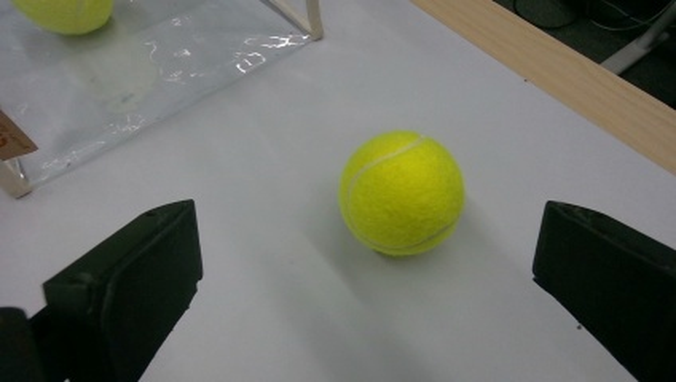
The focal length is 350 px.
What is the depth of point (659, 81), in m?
1.19
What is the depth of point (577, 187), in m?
0.23
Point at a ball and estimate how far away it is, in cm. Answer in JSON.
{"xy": [402, 191], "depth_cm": 15.7}
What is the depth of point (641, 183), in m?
0.23
